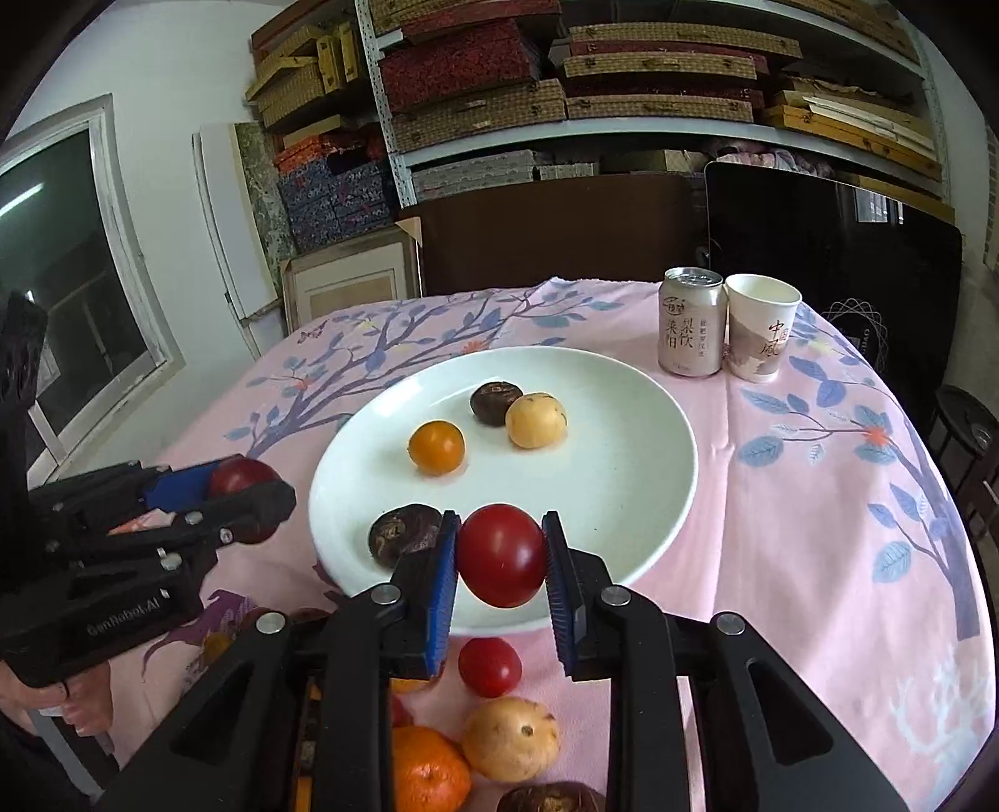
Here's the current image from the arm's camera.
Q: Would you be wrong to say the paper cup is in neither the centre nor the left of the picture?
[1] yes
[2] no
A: [2]
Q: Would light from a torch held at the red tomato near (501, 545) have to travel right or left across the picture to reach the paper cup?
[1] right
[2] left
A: [1]
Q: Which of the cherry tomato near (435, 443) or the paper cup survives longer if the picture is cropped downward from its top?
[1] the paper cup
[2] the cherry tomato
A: [2]
